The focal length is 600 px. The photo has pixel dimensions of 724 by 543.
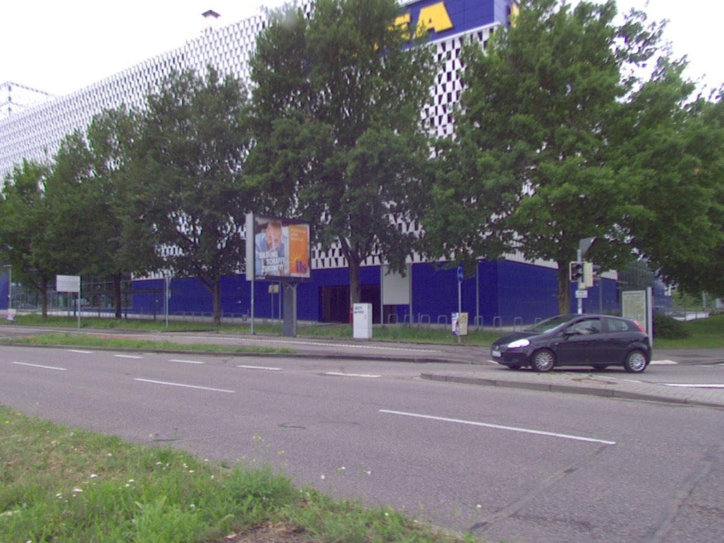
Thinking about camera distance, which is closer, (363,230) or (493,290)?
(363,230)

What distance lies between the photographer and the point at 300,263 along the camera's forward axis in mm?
27808

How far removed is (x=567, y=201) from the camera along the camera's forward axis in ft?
74.3

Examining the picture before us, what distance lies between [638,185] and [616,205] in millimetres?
1057

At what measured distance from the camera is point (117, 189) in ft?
129

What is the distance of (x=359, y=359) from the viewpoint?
18372mm

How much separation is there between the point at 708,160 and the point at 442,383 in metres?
18.8

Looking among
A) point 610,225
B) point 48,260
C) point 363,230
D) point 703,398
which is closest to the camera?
point 703,398

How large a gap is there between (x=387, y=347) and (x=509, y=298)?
24480mm

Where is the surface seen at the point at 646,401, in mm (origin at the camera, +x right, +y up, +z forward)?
(4242, -1891, 9124)

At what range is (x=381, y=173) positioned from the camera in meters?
27.5

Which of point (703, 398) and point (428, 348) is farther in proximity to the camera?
point (428, 348)

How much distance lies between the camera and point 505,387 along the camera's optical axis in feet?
34.2

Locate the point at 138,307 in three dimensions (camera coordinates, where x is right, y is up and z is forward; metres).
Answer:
(-24.77, -3.85, 64.60)

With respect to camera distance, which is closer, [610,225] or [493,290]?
[610,225]

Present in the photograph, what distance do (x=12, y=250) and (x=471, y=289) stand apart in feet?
124

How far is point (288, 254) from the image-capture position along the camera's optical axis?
89.3 ft

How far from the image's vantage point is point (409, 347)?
22.3 metres

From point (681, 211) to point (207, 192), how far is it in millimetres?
24755

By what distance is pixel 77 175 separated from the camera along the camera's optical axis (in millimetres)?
44340

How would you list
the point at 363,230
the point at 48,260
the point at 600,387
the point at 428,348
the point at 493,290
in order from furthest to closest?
the point at 48,260 > the point at 493,290 > the point at 363,230 > the point at 428,348 > the point at 600,387

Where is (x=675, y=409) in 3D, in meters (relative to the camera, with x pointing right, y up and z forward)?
(4.29, -1.84, 8.39)

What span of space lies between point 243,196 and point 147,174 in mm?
7100
